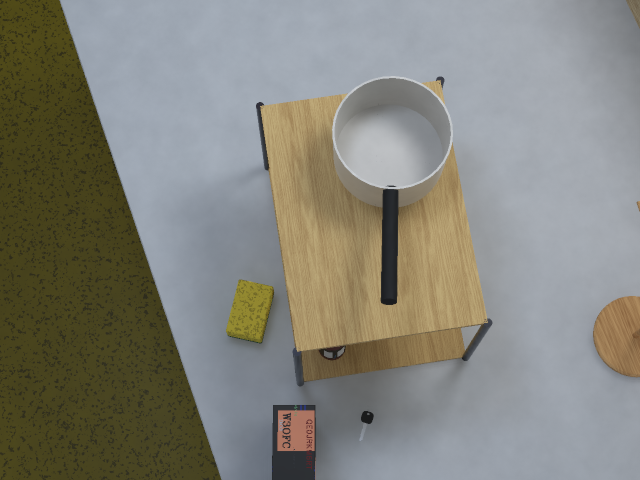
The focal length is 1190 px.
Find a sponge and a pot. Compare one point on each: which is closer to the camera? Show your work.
Sponge: pixel (250, 311), depth ≈ 193.4 cm
Pot: pixel (391, 151), depth ≈ 175.6 cm
Depths: 175.6 < 193.4
Closer: pot
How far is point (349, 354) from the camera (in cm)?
194.4
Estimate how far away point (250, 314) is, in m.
1.933
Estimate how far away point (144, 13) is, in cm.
212.4
